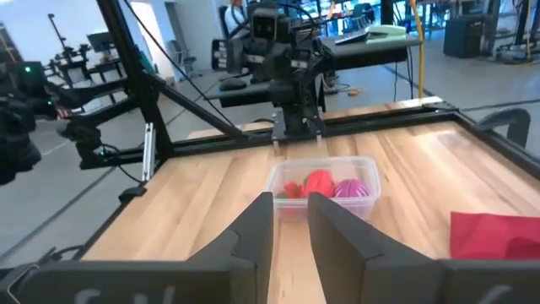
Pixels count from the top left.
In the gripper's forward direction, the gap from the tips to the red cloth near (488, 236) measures 14.8 centimeters.
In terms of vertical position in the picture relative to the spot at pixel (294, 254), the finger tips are further up.
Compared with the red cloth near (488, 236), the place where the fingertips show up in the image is higher.
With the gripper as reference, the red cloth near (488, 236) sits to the right.
